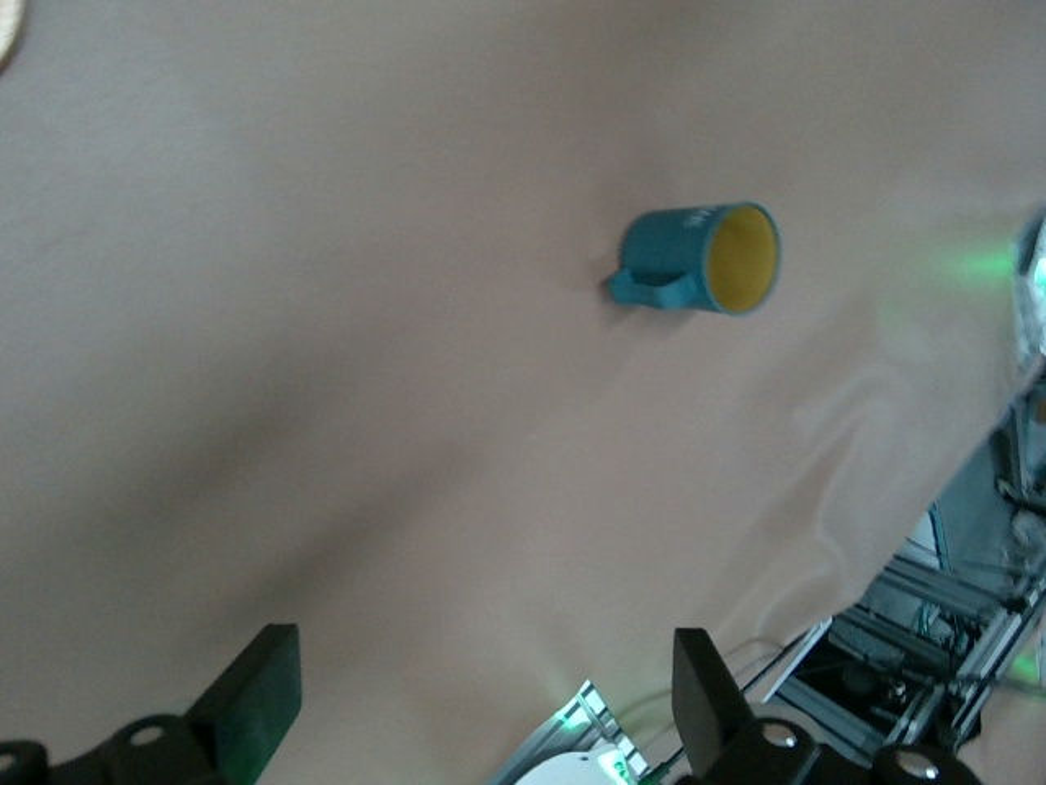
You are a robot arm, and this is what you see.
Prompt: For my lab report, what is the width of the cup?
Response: 0.072 metres.

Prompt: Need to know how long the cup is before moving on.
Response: 0.119 metres.

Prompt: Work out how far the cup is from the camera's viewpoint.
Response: 0.432 metres.

